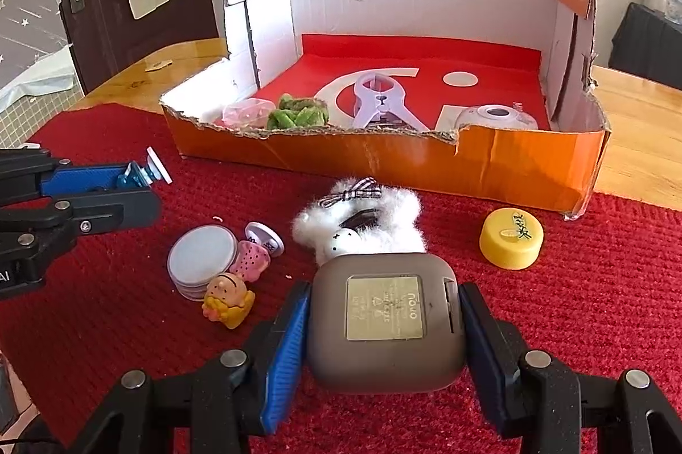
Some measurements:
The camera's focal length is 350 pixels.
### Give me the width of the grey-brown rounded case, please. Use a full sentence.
To grasp the grey-brown rounded case, the gripper must open about 4.3 cm.

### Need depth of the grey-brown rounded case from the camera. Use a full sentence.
The depth of the grey-brown rounded case is 9.3 cm.

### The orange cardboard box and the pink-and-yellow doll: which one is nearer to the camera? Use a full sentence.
Depth-wise, of the orange cardboard box and the pink-and-yellow doll, the nearer is the pink-and-yellow doll.

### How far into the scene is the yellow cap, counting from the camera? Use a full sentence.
The z-distance from the camera to the yellow cap is 14.2 cm.

